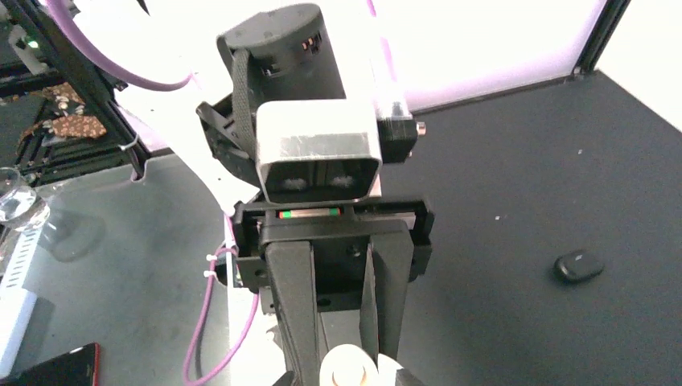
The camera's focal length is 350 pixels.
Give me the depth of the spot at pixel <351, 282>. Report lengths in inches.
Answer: 7.2 in, roughly.
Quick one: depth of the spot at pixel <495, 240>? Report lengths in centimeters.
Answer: 53.4 cm or so.
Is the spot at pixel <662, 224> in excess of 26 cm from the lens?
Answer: yes
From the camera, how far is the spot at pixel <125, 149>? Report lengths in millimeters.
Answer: 674 mm from the camera.
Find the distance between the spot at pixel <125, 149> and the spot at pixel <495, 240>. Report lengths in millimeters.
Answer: Roughly 688 mm in a straight line.
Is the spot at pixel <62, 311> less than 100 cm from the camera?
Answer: yes
